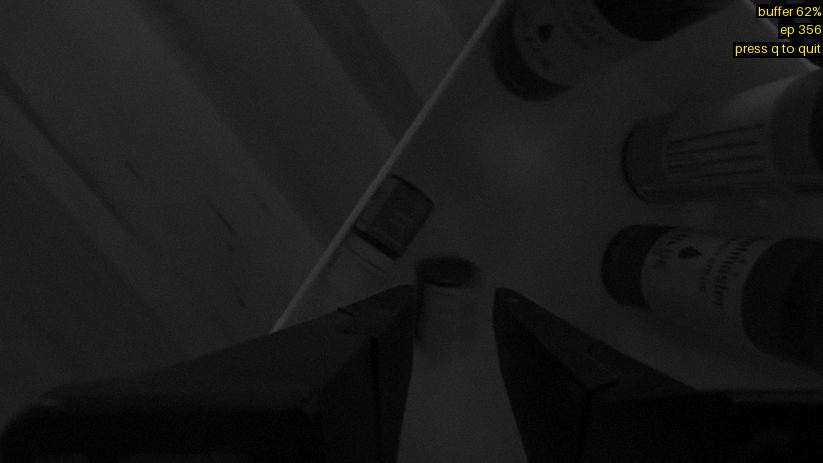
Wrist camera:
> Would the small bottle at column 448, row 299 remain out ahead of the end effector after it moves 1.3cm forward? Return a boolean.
True
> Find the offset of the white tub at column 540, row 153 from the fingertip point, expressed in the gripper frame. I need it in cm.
3.6cm right / 2.8cm up / 6.5cm forward.
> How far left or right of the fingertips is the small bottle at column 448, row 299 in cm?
0.1cm left.
